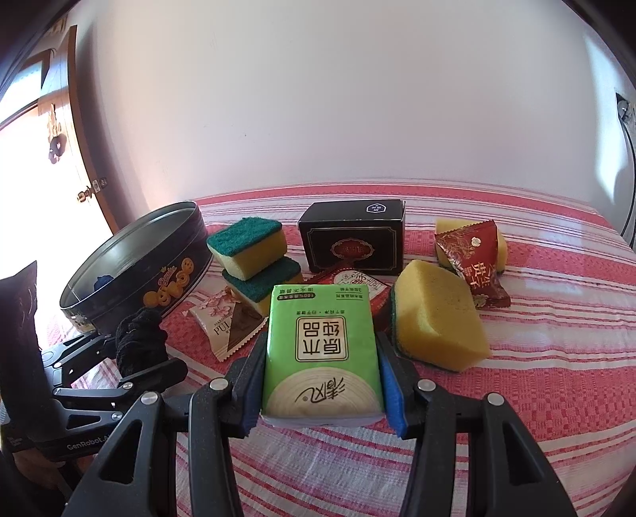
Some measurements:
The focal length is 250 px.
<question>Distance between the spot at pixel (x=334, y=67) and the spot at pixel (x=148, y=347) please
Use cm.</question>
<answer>44.4 cm</answer>
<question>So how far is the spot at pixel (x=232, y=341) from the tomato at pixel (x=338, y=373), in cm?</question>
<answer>Tomato not visible</answer>
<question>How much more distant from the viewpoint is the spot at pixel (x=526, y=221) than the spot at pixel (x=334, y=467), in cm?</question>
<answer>13.1 cm</answer>
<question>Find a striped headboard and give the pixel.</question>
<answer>No striped headboard in this image</answer>
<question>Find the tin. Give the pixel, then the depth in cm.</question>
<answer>(x=131, y=275), 17.6 cm</answer>
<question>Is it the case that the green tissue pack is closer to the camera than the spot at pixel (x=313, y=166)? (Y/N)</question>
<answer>Y</answer>
